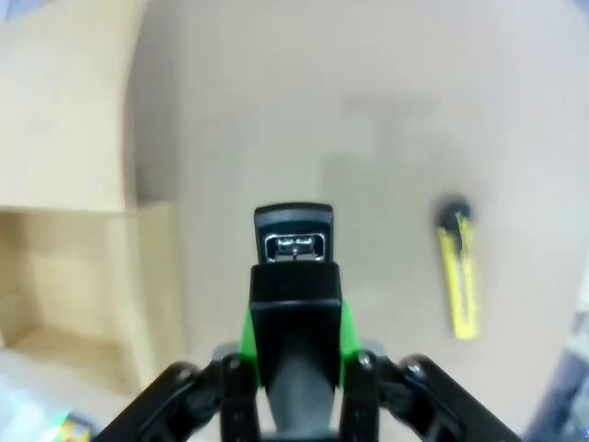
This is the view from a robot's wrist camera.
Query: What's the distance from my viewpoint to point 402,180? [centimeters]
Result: Approximately 29.7 centimeters
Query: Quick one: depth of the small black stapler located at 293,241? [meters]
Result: Approximately 0.126 meters
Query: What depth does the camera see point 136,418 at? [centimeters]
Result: Approximately 7.6 centimeters
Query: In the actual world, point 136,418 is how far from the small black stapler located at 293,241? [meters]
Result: Approximately 0.083 meters
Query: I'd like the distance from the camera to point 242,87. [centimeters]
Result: Approximately 28.5 centimeters
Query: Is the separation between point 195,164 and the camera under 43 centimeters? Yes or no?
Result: Yes
